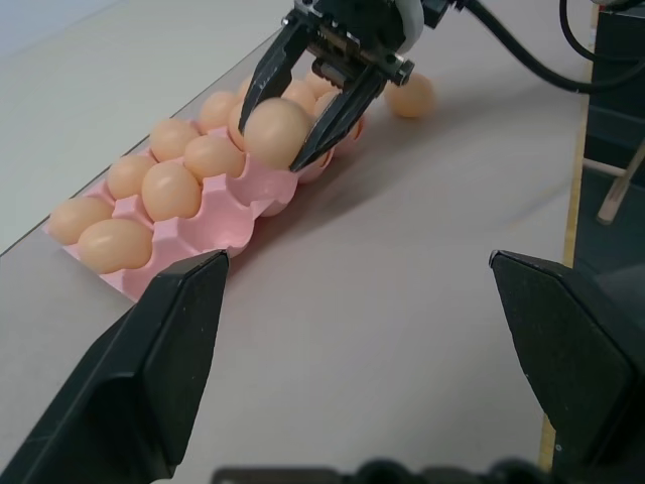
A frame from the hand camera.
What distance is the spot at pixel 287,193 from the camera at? around 11.3 in
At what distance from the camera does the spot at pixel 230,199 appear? around 10.4 in
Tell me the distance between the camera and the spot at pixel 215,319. around 3.6 in
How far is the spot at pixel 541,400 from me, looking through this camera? around 3.2 in
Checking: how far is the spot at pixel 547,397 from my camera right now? around 3.1 in
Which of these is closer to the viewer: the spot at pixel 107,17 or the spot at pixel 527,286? the spot at pixel 527,286
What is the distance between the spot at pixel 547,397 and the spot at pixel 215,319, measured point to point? around 2.9 in
